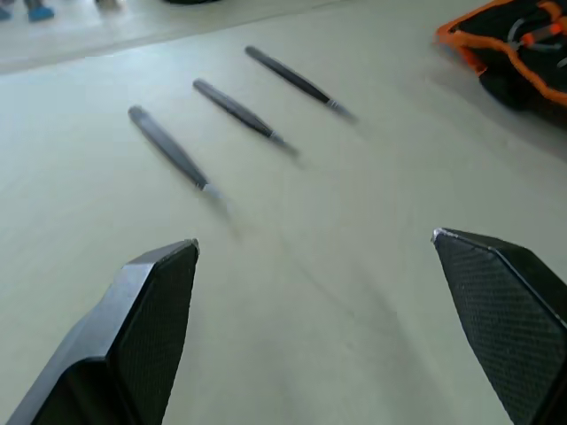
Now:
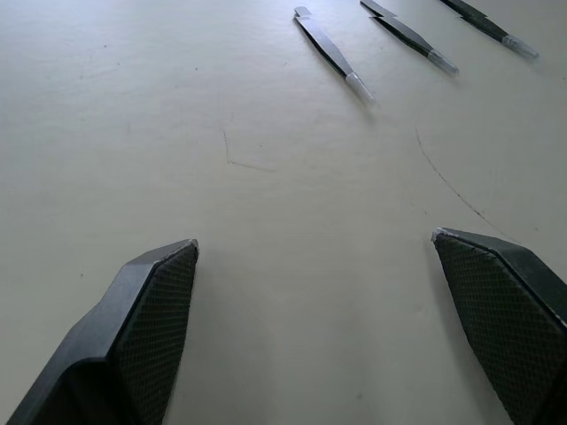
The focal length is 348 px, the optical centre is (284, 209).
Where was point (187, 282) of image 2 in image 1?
on the gripper
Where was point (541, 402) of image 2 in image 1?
on the gripper
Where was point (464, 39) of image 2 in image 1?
[294, 122]
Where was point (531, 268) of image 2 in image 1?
on the gripper
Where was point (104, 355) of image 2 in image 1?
on the gripper
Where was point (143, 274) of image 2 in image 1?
on the gripper
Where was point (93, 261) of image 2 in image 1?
out of view
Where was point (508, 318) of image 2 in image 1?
on the gripper
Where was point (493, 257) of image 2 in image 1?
on the gripper
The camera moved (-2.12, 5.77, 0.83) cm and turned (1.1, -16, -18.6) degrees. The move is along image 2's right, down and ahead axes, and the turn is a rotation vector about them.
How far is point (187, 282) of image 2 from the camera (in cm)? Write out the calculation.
In image 1: it moves with the camera, so can't triangulate
Depth ≈ 9.3 cm
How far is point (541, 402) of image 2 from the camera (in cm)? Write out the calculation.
In image 1: it moves with the camera, so can't triangulate
Depth ≈ 6.2 cm
